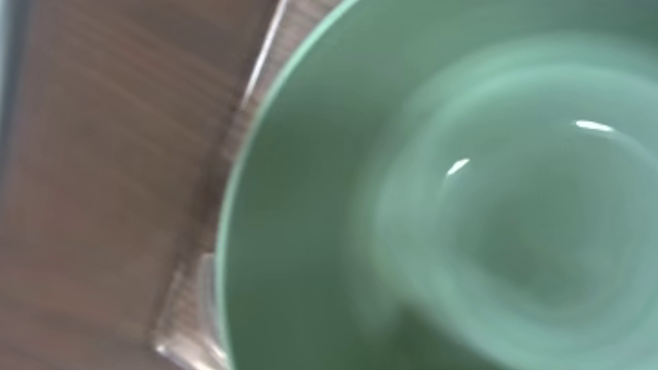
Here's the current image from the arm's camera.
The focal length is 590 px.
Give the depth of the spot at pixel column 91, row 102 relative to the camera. 7.2 in
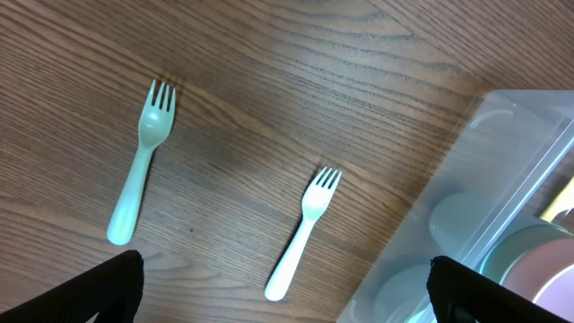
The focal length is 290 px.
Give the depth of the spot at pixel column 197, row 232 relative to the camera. 11.0 in
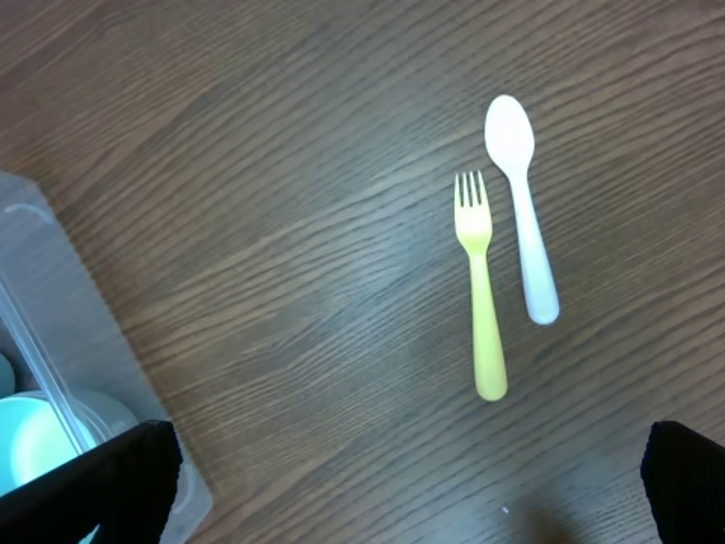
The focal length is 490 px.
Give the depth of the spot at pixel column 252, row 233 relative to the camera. 14.8 in
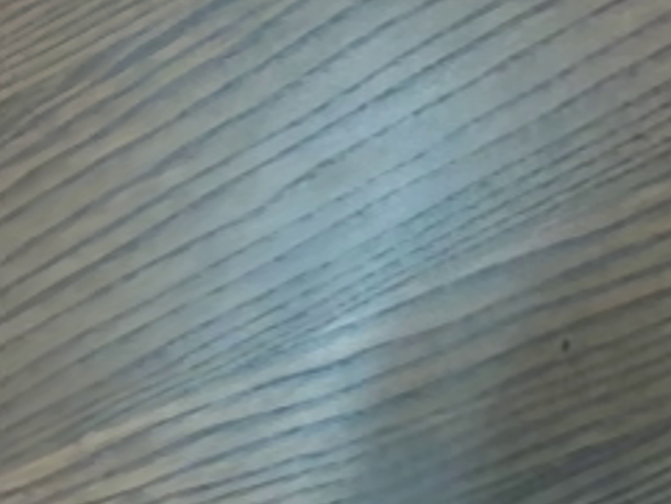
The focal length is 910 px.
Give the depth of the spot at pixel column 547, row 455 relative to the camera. 11.7 in
